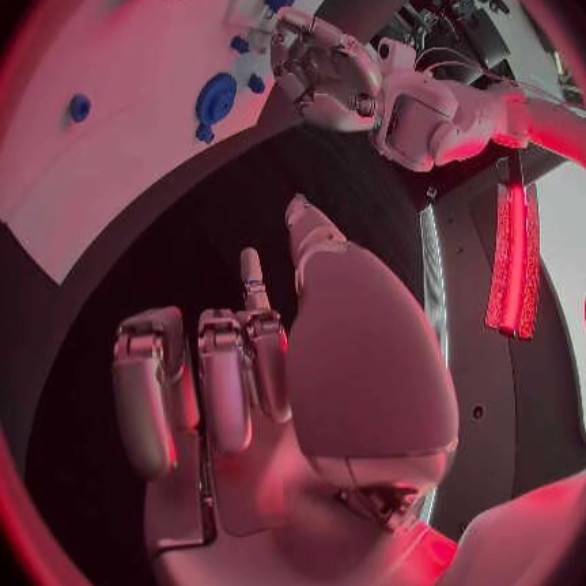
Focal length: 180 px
Query: What's the camera's distance to the spot at (x=182, y=143)? (Unit: cm) A rough figure will do. Tell me briefly.
Result: 19 cm from the camera.
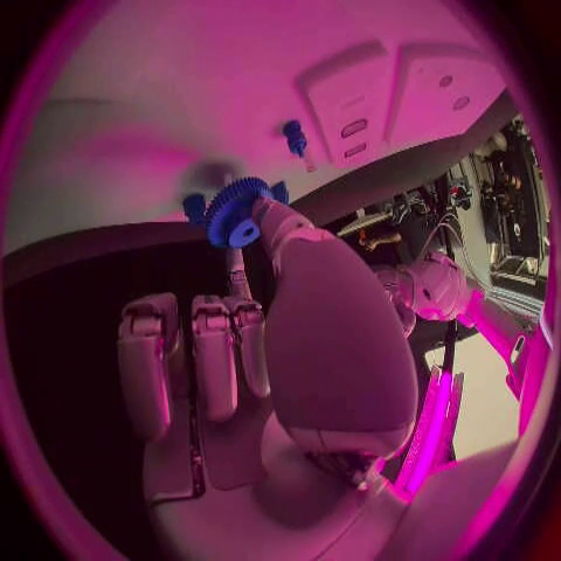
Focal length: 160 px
Query: What's the camera's distance to the spot at (x=189, y=154)? (Unit: cm) A rough figure will do. Tell me briefly.
Result: 9 cm from the camera.
